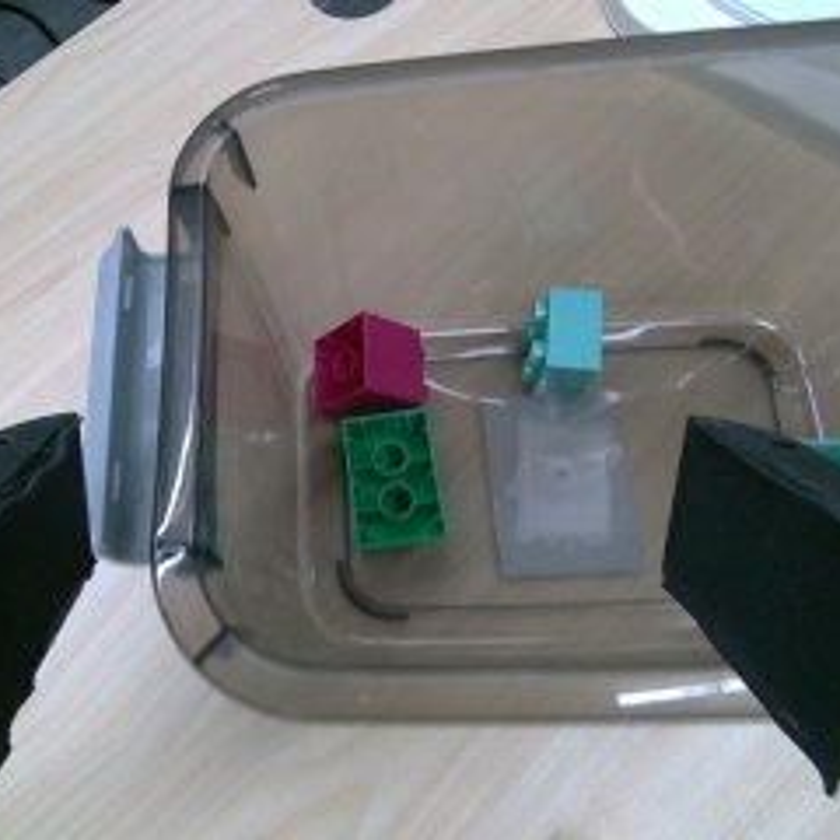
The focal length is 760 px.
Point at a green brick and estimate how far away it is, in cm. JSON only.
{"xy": [390, 463], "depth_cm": 27.9}
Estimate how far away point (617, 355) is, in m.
0.303
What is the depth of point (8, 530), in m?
0.076
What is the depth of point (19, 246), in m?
0.355
